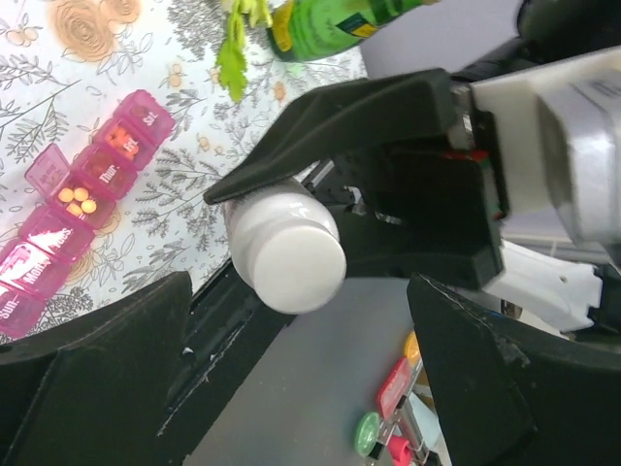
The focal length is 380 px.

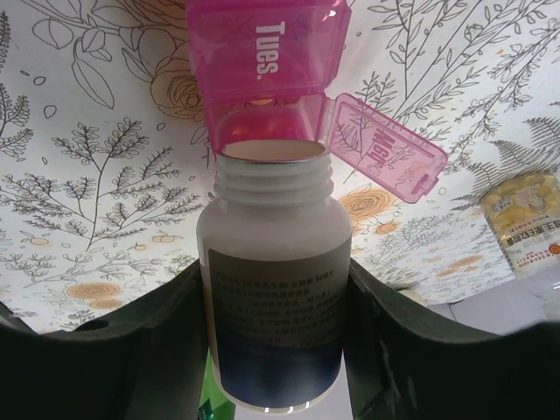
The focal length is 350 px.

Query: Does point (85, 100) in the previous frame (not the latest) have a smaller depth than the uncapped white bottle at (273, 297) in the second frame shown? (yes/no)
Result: No.
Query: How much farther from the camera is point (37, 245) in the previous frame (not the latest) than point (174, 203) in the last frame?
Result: 6.8 cm.
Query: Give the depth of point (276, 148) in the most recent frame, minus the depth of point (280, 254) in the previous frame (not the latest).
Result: -4.6 cm.
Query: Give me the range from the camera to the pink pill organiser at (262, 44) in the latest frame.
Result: Roughly 8.4 cm.
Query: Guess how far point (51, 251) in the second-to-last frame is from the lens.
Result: Roughly 25.8 cm.
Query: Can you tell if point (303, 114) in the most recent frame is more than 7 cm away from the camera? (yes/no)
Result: Yes.
